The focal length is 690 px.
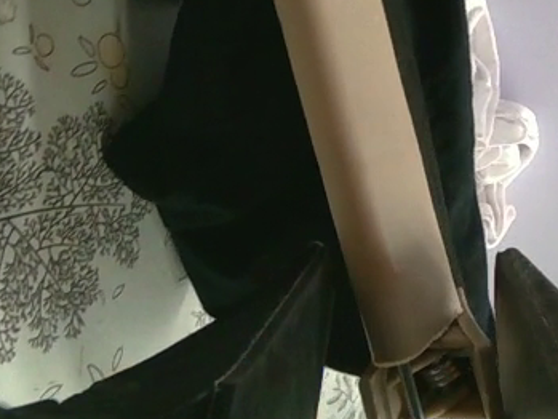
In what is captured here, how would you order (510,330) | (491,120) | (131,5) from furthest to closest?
(491,120)
(131,5)
(510,330)

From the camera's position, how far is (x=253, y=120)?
0.606ft

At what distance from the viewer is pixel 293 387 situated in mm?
104

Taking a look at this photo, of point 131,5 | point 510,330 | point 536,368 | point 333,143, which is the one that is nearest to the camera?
point 536,368

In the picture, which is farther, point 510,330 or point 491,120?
point 491,120

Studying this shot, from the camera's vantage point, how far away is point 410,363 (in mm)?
145

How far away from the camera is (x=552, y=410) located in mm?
76

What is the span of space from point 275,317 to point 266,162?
90mm

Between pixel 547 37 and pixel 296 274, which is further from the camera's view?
pixel 547 37

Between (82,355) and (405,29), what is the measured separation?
0.409ft

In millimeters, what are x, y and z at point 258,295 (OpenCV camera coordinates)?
(-3, 13, 113)

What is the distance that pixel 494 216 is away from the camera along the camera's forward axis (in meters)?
0.70

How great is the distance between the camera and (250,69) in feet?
0.59

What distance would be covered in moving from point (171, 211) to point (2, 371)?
0.192 ft

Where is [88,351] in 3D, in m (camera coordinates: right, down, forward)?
(-0.049, 0.038, 0.201)

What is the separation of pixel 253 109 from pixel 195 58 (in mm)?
20

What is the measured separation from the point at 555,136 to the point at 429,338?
69.2 centimetres

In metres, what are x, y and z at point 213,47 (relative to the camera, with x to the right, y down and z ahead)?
(-0.016, -0.042, 0.182)

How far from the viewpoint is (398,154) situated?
133mm

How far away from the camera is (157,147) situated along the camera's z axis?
19.8 cm

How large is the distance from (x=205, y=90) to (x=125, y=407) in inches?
4.93

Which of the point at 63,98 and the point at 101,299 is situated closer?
the point at 63,98

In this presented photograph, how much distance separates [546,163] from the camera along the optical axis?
772 mm
